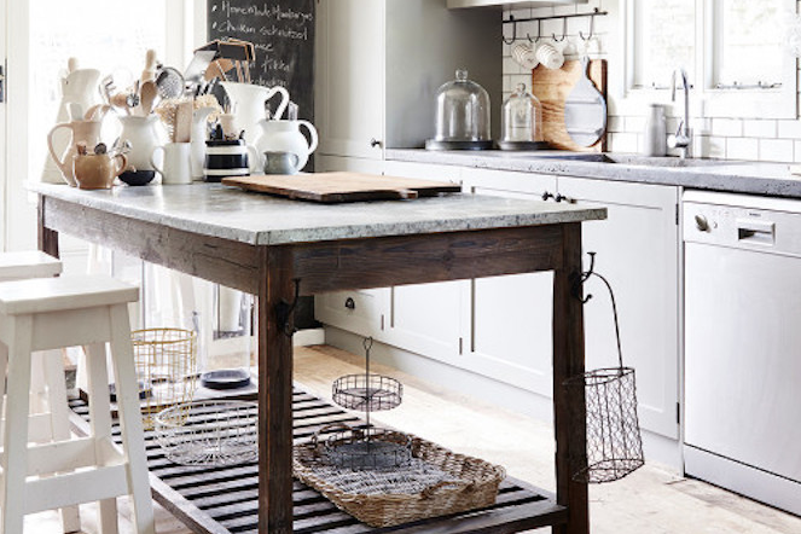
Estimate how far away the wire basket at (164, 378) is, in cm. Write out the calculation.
Opposite edges: (141, 329), (151, 428)
Physical size ≈ 36.1 cm
Size in the image = √((151 − 141)² + (428 − 329)²) = 100 px
Focal length ≈ 1200 px
Distance from the camera = focal length × physical size ÷ size in the image = 1200 × 36.1 ÷ 100 = 433.2 cm
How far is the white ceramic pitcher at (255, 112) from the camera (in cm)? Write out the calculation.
Opposite edges: (225, 94), (288, 94)
Physical size ≈ 20.7 cm
Size in the image = 288 − 225 = 63 px
Distance from the camera = focal length × physical size ÷ size in the image = 1200 × 20.7 ÷ 63 = 394.3 cm
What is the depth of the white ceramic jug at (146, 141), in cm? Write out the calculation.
Opposite edges: (144, 115), (144, 170)
Physical size ≈ 16.6 cm
Size in the image = 170 − 115 = 55 px
Distance from the camera = focal length × physical size ÷ size in the image = 1200 × 16.6 ÷ 55 = 362.2 cm
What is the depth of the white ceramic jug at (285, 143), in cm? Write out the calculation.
Opposite edges: (252, 146), (317, 146)
Physical size ≈ 20.2 cm
Size in the image = 317 − 252 = 65 px
Distance from the camera = focal length × physical size ÷ size in the image = 1200 × 20.2 ÷ 65 = 372.9 cm
